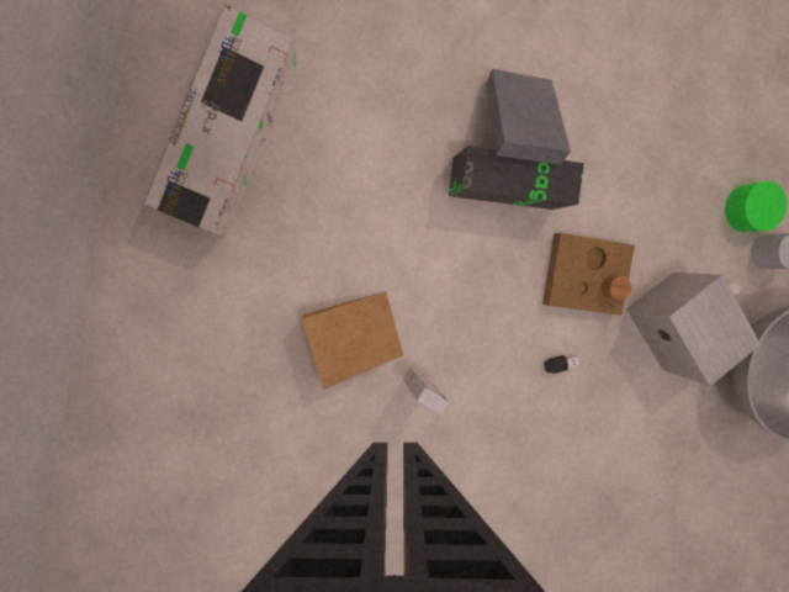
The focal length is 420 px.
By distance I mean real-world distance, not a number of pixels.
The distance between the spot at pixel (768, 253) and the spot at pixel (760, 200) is 5 cm.
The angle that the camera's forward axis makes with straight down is 11 degrees.
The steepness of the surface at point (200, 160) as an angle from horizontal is 0 degrees.
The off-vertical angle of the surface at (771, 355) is 90 degrees.
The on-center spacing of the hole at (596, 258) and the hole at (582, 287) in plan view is 3 cm.
